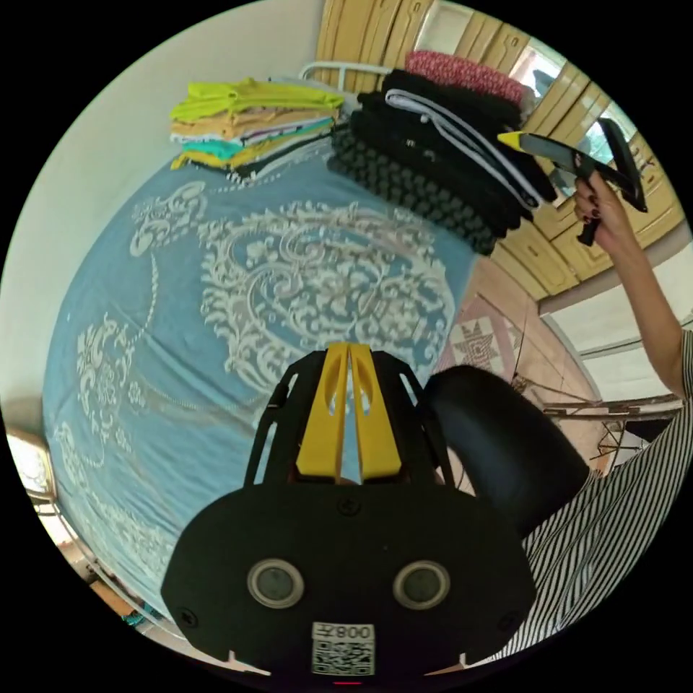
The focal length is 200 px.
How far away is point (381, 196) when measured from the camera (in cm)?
39.5

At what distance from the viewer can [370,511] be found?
1.79 inches

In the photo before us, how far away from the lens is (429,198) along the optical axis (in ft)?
1.141

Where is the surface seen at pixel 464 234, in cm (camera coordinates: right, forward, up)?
(26.2, 37.4, 27.3)

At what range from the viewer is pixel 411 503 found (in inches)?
1.83

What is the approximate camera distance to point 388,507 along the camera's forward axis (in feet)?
0.152

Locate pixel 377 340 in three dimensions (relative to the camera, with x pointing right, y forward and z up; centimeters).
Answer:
(4.9, 37.1, 2.4)

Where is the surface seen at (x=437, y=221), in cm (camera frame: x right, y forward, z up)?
(20.3, 38.6, 30.4)

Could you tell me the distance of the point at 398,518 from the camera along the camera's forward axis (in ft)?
0.143

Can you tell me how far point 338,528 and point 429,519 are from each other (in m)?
0.025

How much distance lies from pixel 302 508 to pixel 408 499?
0.030 m

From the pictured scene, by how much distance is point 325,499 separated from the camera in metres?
0.048

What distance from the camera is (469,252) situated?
1.296 feet

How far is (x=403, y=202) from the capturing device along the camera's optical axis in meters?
0.384

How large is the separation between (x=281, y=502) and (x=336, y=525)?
17mm
